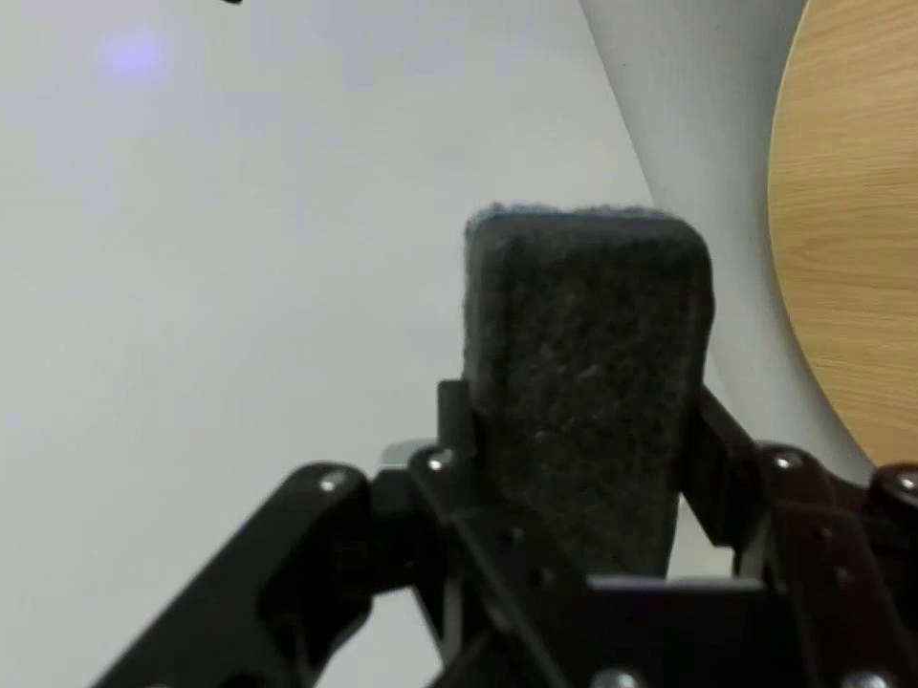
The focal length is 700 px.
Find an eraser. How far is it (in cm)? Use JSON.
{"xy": [587, 334], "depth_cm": 14.1}
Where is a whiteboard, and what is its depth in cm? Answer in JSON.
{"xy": [109, 314], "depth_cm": 38.1}
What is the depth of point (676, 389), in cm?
14.5
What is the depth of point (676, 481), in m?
0.15
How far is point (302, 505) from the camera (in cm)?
10.9
